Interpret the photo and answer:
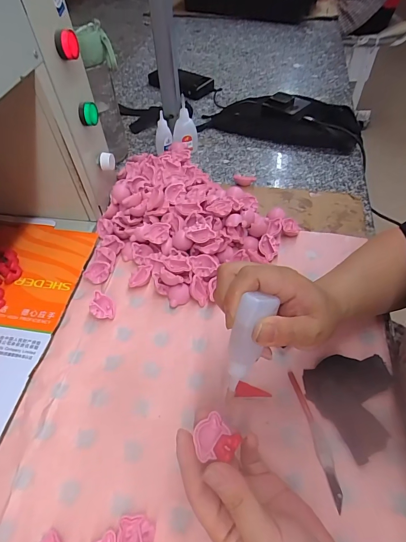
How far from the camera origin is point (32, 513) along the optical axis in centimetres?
28.3

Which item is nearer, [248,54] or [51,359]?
[51,359]

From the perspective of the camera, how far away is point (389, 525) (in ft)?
0.887

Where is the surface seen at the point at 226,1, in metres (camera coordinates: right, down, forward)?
(0.067, -0.773, 0.954)

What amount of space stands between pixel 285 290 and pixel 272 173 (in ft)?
1.272

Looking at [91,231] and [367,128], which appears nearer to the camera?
[91,231]

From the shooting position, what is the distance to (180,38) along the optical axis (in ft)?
3.073

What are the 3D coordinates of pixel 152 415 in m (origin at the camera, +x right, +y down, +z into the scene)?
(-0.050, 0.144, 0.333)

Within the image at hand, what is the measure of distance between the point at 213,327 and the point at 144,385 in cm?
10.2

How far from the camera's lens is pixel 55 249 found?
45.3cm

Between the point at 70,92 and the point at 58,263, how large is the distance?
8.22 inches

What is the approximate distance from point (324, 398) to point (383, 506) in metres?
0.093

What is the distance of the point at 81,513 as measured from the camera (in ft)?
0.920

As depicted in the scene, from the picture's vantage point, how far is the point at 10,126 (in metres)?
0.360

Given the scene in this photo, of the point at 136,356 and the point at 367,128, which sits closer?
the point at 136,356

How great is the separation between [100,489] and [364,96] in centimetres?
187.2

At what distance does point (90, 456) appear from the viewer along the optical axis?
30.7cm

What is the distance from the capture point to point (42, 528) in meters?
0.275

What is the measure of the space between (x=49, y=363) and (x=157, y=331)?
0.401ft

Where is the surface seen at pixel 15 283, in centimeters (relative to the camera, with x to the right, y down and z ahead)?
(-23.8, 1.6, 42.2)

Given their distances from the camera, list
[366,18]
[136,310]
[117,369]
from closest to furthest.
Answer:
[117,369]
[136,310]
[366,18]

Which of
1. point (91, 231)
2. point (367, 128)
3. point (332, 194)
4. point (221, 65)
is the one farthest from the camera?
point (367, 128)

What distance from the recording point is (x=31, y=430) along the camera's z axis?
1.054ft
